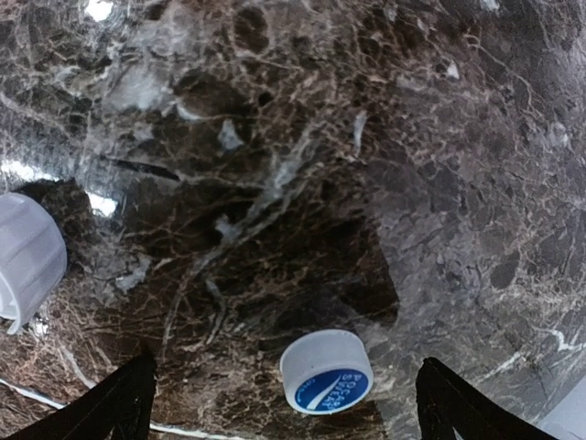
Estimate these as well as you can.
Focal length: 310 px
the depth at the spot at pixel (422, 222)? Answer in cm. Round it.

Roughly 9 cm.

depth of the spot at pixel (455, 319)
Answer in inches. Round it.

Roughly 4 in.

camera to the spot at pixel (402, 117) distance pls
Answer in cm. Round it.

Roughly 7 cm.

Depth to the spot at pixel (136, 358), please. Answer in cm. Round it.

Roughly 9 cm.

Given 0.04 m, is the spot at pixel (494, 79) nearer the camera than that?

No.

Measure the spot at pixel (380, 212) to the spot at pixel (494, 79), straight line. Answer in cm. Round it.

Roughly 5 cm.

